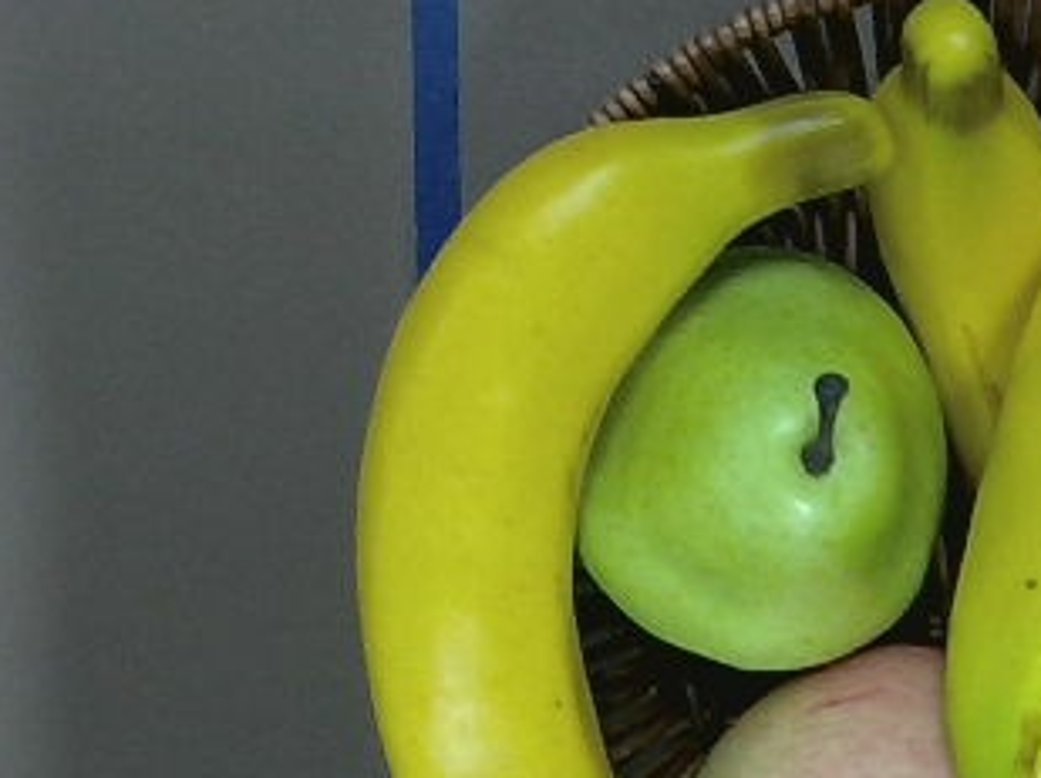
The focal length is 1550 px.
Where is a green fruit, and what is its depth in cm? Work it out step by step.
Position in the image: (763, 486)
Opposite edges: (704, 655), (848, 271)
Apparent span = sqrt((848 - 704)^2 + (655 - 271)^2) = 410 px
Real span ≈ 7.4 cm
Distance = focal length * real span / apparent span = 1550 * 7.4 / 410 = 28.0 cm
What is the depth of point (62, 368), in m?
0.348
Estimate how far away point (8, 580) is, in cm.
35.2
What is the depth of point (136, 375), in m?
0.346
